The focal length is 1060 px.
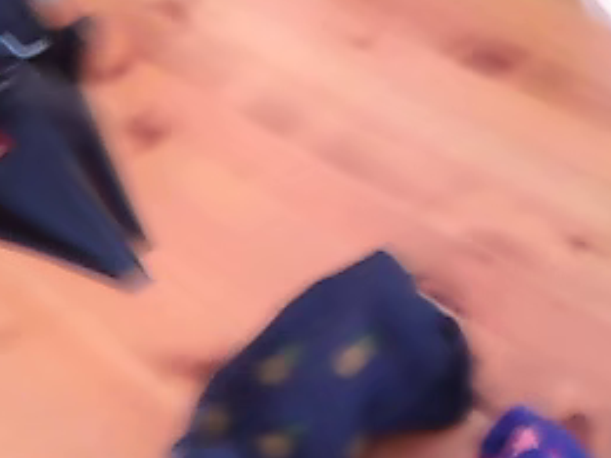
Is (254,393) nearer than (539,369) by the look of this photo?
Yes

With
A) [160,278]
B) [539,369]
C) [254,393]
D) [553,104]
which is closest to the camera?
[254,393]

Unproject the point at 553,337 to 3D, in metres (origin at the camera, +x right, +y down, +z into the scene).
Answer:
(0.132, 0.057, 0.561)

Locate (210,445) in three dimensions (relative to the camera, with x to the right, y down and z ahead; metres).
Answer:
(-0.043, 0.096, 0.467)

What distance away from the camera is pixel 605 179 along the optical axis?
0.656m

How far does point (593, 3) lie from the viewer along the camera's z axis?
0.804 m

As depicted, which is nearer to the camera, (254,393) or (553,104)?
(254,393)

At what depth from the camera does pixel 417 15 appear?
80.6 cm

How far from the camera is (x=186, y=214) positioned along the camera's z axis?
653 mm

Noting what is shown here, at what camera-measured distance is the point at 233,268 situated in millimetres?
615

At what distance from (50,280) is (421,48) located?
1.048ft

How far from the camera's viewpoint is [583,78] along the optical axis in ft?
2.416

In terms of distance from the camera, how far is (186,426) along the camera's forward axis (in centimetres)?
53.0

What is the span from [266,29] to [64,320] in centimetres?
30.7

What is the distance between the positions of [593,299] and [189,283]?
0.744ft

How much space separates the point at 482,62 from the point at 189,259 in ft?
0.881

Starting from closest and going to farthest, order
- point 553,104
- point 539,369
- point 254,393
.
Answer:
point 254,393 → point 539,369 → point 553,104

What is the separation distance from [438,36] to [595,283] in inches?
10.39

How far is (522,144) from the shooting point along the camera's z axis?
2.253 feet

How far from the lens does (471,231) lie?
24.72 inches

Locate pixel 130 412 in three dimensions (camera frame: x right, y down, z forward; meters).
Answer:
(-0.090, 0.094, 0.540)

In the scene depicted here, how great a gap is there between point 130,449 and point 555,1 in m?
0.484
